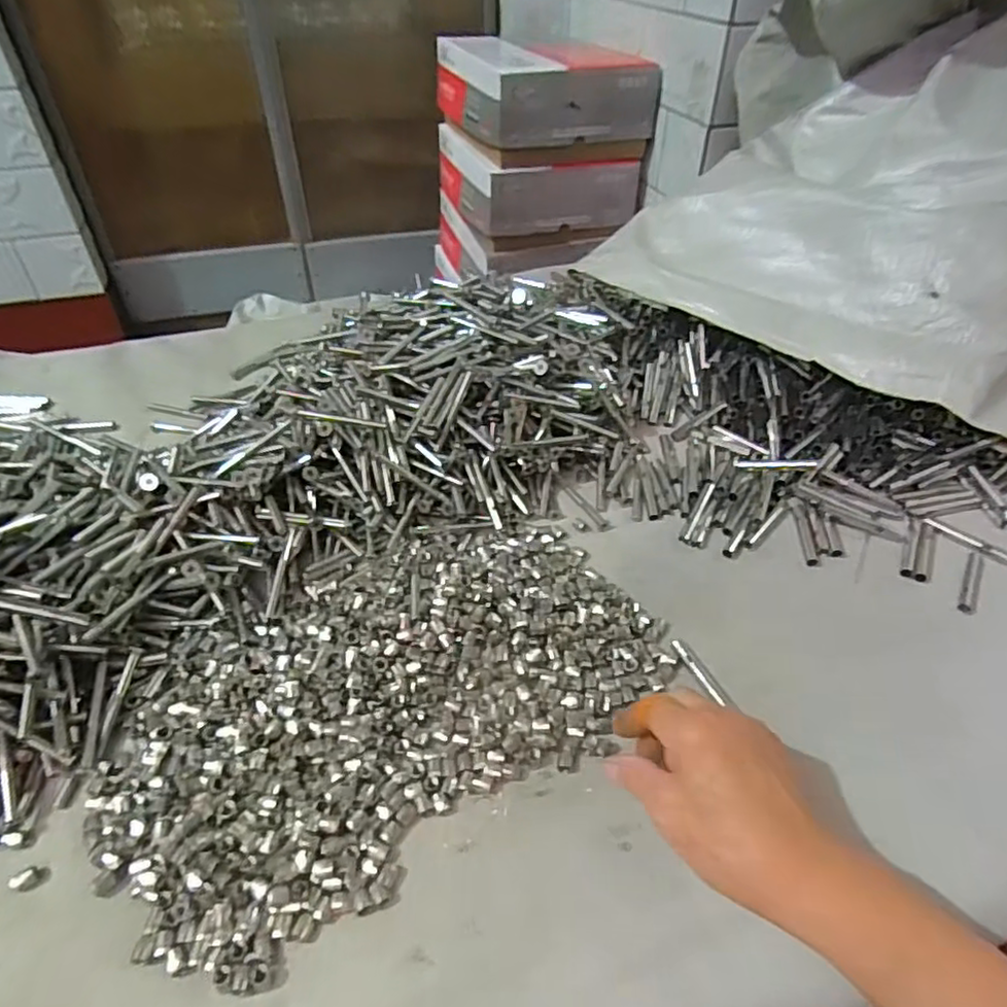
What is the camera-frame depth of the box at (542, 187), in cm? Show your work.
Opposite edges: (439, 176), (633, 214)
Real span across the line of sight ~ 40.1 cm
Span in pixels = sqrt((633 - 439)**2 + (214 - 176)**2) = 198 px
Focal length ~ 660 px
Distance = focal length * real span / span in pixels = 660 * 40.1 / 198 = 133.7 cm
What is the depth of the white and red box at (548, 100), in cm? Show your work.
Opposite edges: (436, 93), (661, 93)
Real span across the line of sight ~ 42.1 cm
Span in pixels = 661 - 436 = 225 px
Distance = focal length * real span / span in pixels = 660 * 42.1 / 225 = 123.5 cm
